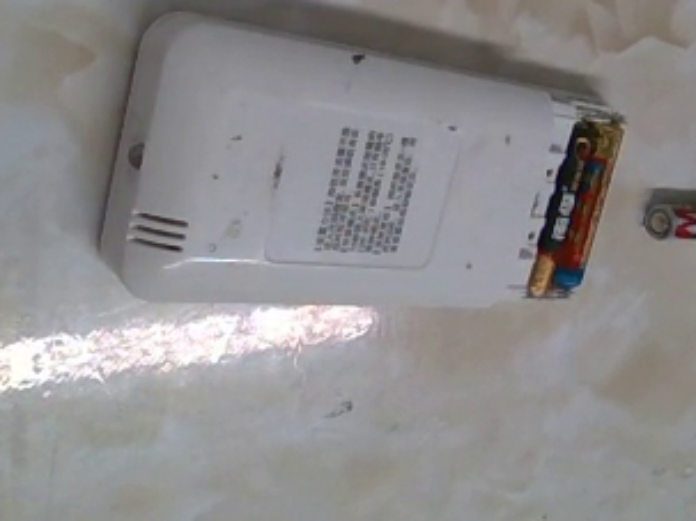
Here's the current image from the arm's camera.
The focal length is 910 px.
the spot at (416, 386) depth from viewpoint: 9.2 inches.
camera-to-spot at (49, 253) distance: 6.7 inches.
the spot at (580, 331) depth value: 10.3 inches.
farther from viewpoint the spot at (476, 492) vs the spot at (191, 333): The spot at (476, 492).
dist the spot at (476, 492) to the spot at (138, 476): 4.1 inches.
